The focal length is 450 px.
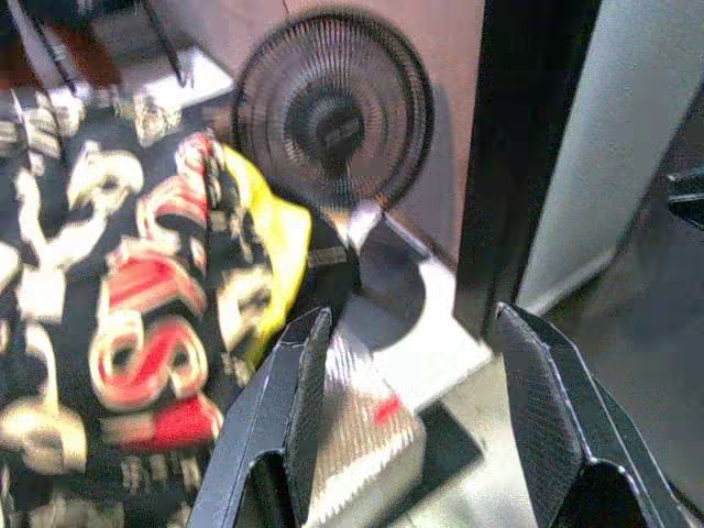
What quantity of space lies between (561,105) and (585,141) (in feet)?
0.27

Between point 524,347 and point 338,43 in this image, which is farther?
point 338,43

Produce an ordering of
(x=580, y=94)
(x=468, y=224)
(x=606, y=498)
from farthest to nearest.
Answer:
(x=468, y=224) → (x=580, y=94) → (x=606, y=498)

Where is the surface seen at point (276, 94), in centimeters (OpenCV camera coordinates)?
(-11.8, -24.1, 63.7)

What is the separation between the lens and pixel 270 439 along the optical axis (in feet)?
0.23

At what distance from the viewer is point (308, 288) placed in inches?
14.81

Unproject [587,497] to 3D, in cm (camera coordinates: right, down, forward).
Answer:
(3.5, 3.6, 7.0)

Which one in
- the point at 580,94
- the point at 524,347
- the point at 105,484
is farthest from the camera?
the point at 580,94

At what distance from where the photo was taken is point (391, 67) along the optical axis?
0.68 m

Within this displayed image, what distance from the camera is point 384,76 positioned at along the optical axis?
0.69 metres

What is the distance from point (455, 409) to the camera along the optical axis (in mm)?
897

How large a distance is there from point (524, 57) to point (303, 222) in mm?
353

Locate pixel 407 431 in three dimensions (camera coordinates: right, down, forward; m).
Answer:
(0.066, 0.233, 0.635)

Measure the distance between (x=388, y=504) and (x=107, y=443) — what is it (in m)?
0.54

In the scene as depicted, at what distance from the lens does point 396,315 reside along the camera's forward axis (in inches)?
39.26

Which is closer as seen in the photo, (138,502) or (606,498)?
(606,498)

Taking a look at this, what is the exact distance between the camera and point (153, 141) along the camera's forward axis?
0.34 metres

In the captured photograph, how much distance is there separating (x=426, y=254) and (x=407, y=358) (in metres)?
0.27

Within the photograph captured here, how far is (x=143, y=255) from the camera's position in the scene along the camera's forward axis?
275 millimetres

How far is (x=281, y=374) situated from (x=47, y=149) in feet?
1.03

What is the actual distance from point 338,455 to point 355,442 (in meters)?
0.03

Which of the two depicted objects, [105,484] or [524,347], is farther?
[105,484]

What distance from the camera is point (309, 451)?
0.09 m
